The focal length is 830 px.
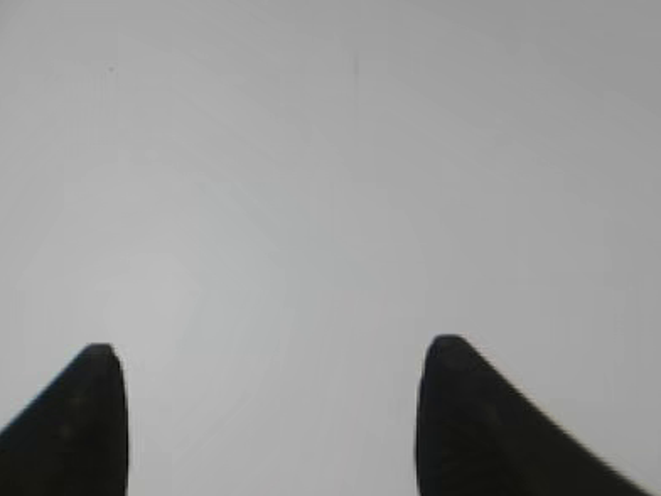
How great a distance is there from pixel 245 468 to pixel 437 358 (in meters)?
0.233

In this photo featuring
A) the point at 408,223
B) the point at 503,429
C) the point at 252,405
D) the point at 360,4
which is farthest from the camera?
the point at 360,4

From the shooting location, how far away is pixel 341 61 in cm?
41.0

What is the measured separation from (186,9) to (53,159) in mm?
106

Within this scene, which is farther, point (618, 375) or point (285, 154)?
point (285, 154)

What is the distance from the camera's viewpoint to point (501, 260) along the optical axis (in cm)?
36.9

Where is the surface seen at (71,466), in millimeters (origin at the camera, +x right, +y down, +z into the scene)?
(-29, 24, 91)

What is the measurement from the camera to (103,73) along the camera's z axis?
40.5cm

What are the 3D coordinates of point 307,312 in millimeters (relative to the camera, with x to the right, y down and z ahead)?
(-10, 28, 357)

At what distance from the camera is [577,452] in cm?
9.0

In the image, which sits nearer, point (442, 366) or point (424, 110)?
point (442, 366)

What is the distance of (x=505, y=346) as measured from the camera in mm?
353

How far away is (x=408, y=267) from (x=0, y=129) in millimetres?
206

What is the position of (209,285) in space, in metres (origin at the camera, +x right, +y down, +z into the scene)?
(-0.053, 0.017, 0.361)

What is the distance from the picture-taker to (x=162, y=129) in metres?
0.393

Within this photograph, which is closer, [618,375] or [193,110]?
[618,375]

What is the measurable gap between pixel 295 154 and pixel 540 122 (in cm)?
11.7

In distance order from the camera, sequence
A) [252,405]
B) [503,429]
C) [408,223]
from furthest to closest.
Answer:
[408,223]
[252,405]
[503,429]

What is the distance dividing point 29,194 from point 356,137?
155 millimetres

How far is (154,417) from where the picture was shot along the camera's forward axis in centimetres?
33.8

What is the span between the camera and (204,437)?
1.099 ft

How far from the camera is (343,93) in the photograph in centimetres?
40.3
